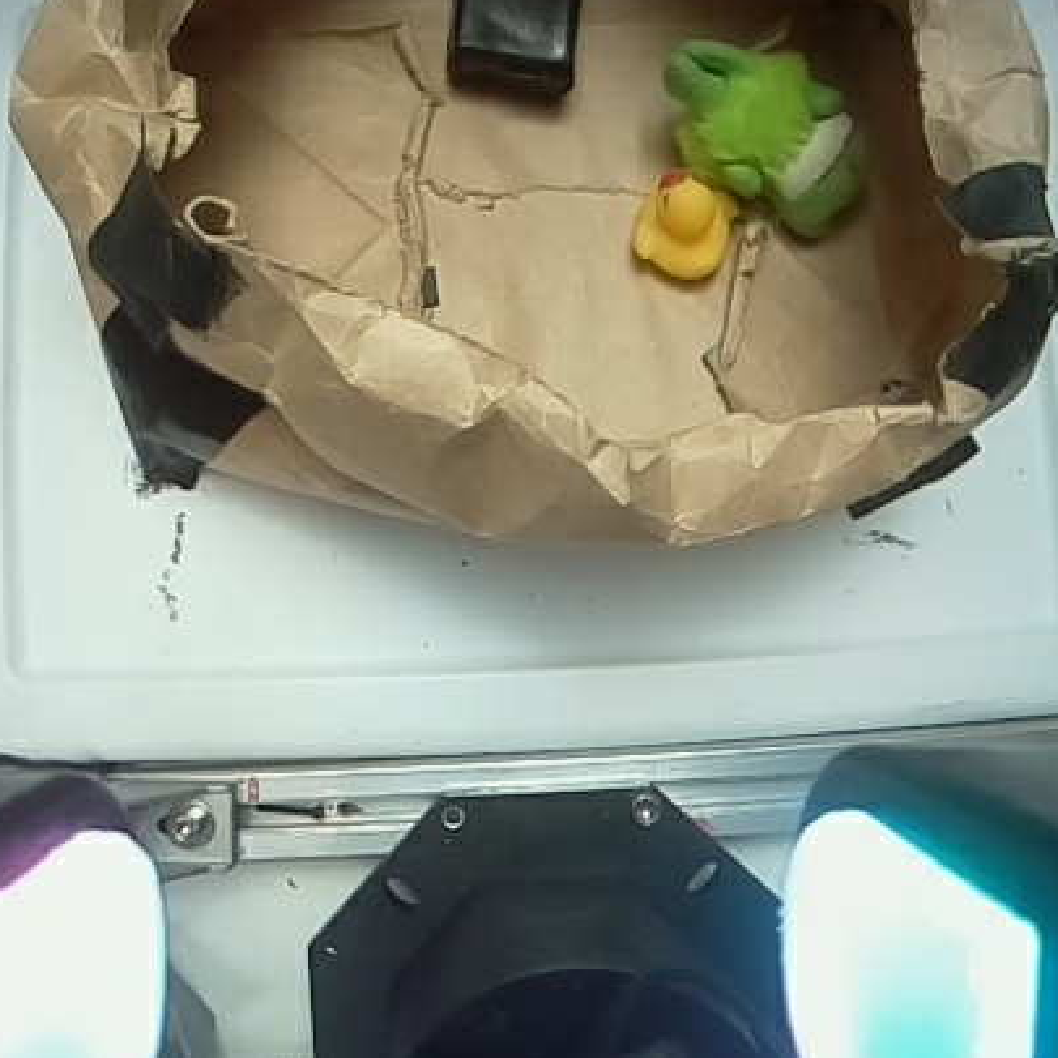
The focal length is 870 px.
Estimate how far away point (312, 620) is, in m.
0.294
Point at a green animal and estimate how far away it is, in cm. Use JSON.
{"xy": [764, 131], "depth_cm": 26.8}
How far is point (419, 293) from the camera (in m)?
0.295
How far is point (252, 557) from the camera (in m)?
0.296
